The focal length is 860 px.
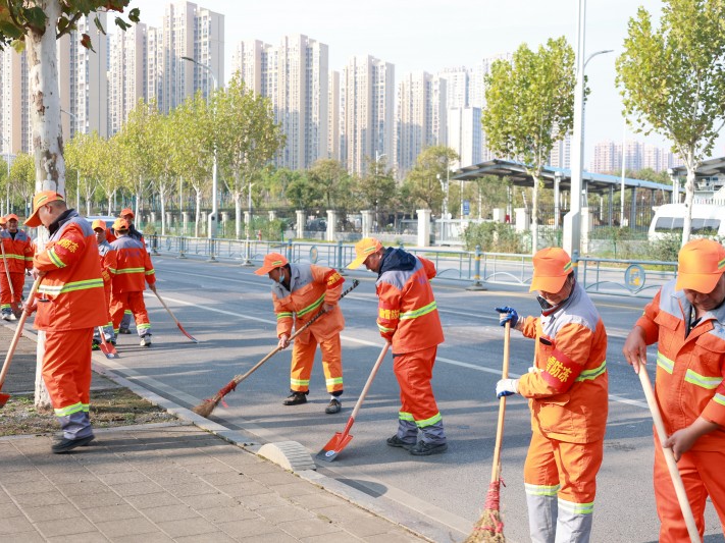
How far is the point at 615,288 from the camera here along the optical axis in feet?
62.5

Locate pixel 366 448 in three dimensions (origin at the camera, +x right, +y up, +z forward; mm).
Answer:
(32, -1387, 6723)

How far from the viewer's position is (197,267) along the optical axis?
30.8 metres

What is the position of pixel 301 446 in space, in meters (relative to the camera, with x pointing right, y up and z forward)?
(-0.43, -1.24, 6.09)

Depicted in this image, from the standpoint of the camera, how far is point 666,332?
12.3 ft

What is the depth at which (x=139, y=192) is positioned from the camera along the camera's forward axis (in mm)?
62999

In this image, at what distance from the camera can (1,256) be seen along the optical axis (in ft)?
49.9

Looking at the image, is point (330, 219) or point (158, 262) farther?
point (330, 219)

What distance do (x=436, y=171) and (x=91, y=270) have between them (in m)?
62.9

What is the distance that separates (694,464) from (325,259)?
27.3 meters

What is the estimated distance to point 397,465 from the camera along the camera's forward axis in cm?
627

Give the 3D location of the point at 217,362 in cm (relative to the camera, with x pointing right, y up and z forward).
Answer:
(-178, -111, 1057)

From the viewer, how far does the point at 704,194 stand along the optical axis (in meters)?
40.9

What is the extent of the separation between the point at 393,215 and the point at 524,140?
23202 mm

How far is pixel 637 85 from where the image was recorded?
27761mm

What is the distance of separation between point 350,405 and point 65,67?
78.6m

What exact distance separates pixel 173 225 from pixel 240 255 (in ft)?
99.1

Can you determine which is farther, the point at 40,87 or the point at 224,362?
the point at 224,362

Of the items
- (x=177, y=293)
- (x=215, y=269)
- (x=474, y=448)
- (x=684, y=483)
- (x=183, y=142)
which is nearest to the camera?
(x=684, y=483)

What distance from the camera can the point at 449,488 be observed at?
568 cm

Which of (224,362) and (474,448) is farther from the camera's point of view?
(224,362)

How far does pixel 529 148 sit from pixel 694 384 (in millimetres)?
32358

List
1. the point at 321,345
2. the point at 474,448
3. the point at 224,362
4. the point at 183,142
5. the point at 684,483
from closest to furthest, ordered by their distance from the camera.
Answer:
the point at 684,483 < the point at 474,448 < the point at 321,345 < the point at 224,362 < the point at 183,142
